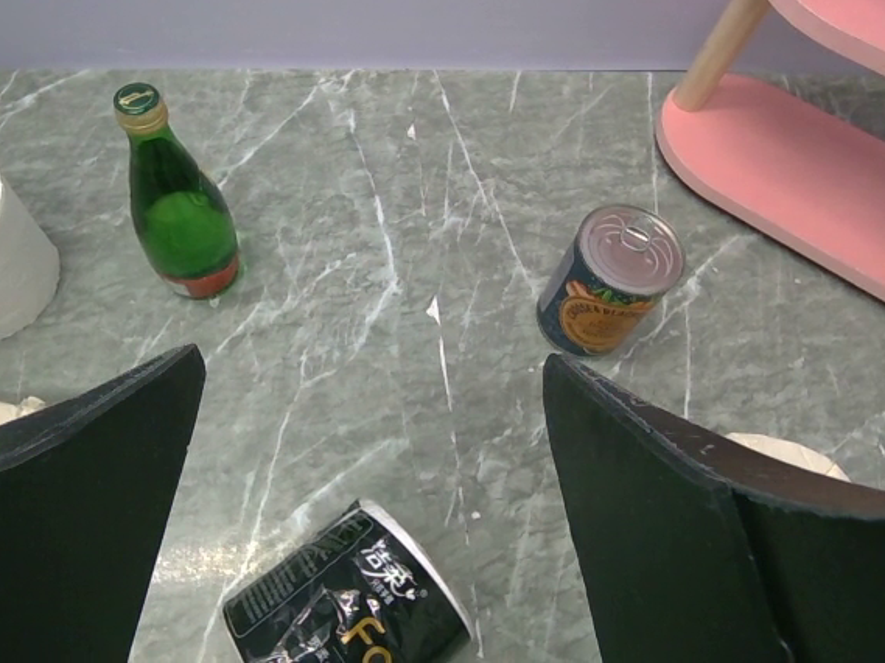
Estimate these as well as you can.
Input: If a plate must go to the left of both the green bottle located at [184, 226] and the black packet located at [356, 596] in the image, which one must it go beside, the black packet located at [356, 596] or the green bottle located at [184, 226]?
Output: the green bottle
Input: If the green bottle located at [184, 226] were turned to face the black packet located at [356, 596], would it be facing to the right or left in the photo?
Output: right
